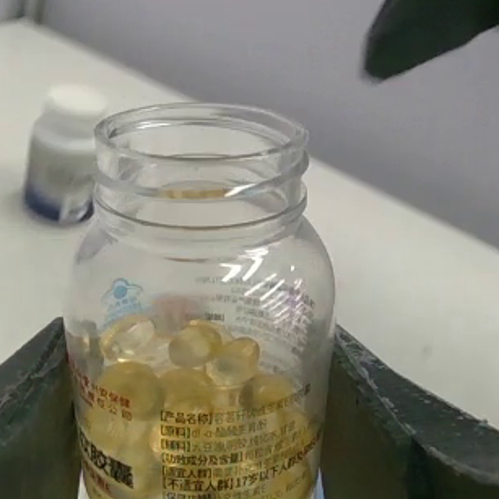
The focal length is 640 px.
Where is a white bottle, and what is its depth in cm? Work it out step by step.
Pixel: (60, 166)
Opposite edges: (55, 221), (73, 84)
Apparent size = sqrt((73 - 55)^2 + (221 - 84)^2) = 138 px
True size ≈ 9.0 cm
Distance = focal length * true size / apparent size = 640 * 9.0 / 138 = 41.7 cm
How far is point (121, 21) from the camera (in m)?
0.723
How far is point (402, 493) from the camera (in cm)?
7.9
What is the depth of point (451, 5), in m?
0.182
